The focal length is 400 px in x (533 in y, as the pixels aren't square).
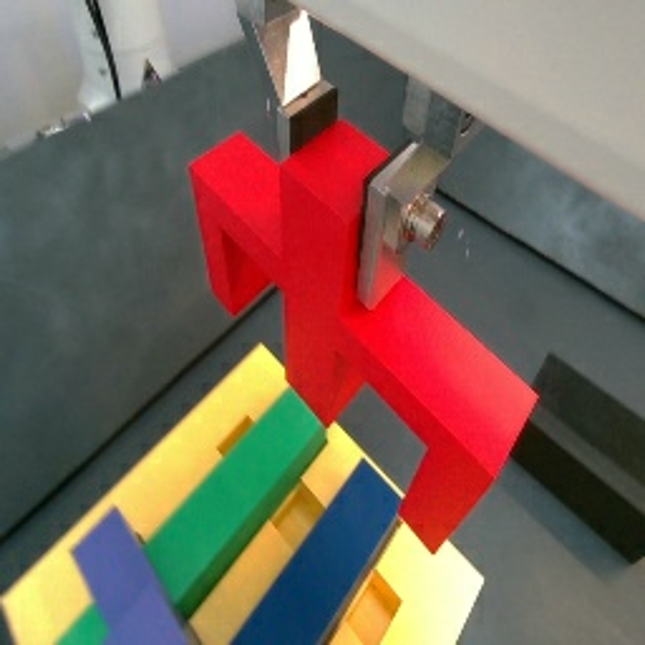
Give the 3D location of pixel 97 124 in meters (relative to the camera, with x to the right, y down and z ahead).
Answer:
(-0.208, -0.143, 0.373)

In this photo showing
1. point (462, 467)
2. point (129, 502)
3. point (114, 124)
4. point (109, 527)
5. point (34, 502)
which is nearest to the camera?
point (462, 467)

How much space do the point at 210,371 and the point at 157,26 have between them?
1.133ft

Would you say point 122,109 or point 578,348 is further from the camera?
point 578,348

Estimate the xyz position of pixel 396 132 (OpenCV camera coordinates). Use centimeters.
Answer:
(12.5, -22.1, 60.1)

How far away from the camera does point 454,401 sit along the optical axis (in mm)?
130

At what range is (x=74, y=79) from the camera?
2.574ft

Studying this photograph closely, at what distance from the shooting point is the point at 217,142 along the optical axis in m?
0.442

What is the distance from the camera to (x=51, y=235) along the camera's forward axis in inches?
13.79

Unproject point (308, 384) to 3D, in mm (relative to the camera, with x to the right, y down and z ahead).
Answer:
(-3, 21, 189)

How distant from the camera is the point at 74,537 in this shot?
27.9 cm

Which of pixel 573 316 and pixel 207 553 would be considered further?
pixel 573 316

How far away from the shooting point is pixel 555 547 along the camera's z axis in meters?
0.332

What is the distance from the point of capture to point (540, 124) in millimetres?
62

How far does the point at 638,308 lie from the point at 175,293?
0.530 metres

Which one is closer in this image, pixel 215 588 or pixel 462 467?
pixel 462 467

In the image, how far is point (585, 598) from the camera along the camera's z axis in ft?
1.025

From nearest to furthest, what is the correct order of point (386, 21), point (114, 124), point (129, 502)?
point (386, 21), point (129, 502), point (114, 124)

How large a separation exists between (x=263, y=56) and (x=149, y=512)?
10.25 inches

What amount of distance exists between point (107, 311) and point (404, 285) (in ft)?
1.065

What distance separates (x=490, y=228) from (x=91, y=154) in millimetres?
492

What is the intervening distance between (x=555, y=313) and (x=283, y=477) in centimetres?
37.5

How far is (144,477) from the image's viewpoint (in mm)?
304
